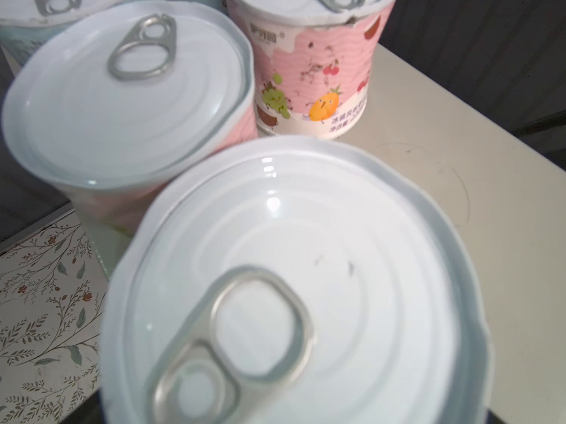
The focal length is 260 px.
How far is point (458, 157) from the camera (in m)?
0.138
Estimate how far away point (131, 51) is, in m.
0.086
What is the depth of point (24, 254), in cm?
49.8
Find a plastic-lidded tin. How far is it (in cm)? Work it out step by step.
Location: (130, 98)
Opposite edges: (38, 177), (235, 25)
Apparent size = √((235 - 38)² + (177 - 25)²) = 249 px
Actual size ≈ 7.3 cm
Depth = focal length · actual size / apparent size = 260 · 7.3 / 249 = 7.6 cm
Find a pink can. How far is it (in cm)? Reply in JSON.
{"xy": [312, 33], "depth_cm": 9.3}
